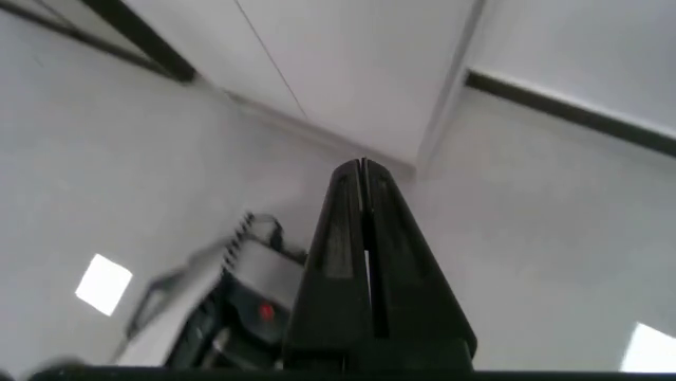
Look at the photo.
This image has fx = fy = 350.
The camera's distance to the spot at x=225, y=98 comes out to 92.2 cm.
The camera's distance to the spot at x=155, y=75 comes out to 97.0 cm.
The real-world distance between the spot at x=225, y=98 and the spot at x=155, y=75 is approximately 23.6 cm.
